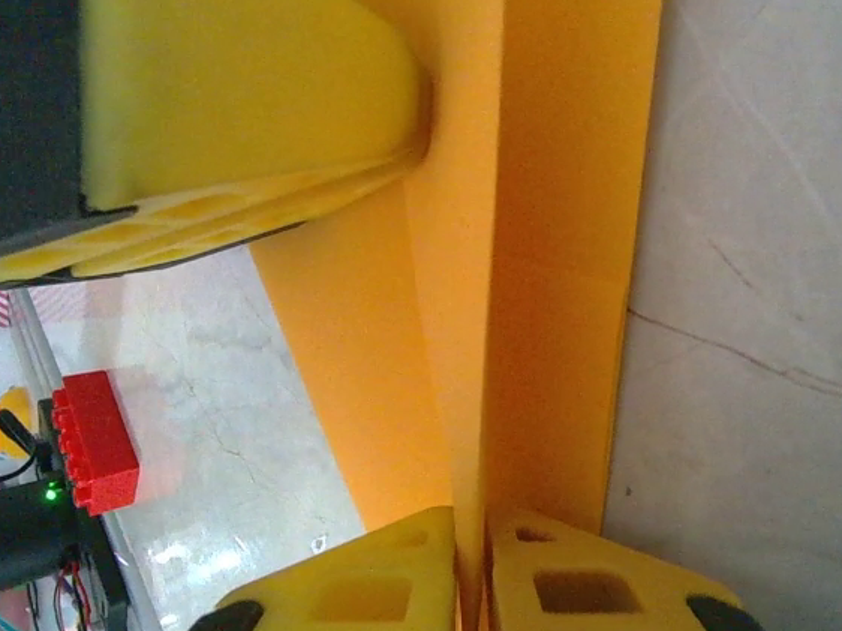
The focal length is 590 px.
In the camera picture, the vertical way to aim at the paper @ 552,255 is up.
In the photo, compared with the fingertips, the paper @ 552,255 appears higher.
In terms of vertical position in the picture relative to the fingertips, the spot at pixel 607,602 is further down.
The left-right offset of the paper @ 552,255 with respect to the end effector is 10 mm right.
